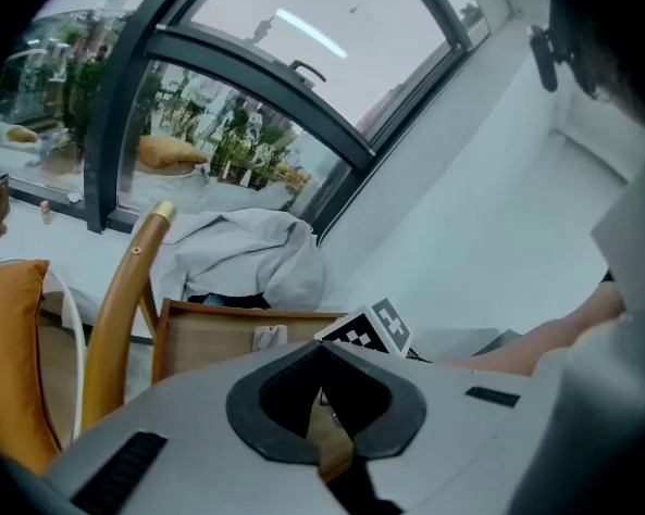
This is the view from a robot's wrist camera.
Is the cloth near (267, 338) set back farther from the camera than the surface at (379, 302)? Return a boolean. true
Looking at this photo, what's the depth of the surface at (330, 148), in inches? around 23 in
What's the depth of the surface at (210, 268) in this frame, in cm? around 44 cm
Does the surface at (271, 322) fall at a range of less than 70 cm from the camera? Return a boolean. true
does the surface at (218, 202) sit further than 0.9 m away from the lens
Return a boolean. false
